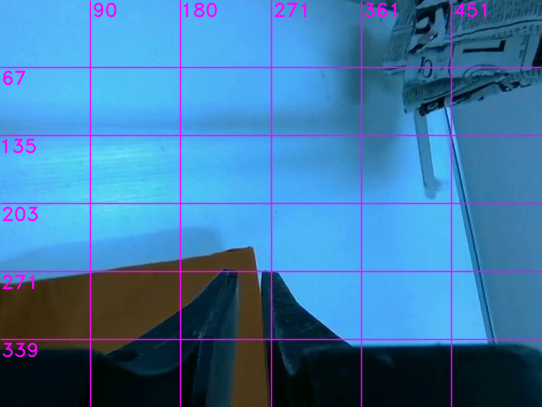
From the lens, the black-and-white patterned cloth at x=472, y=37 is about 16.6 inches away.
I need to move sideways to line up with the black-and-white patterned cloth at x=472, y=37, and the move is 8.8 inches right.
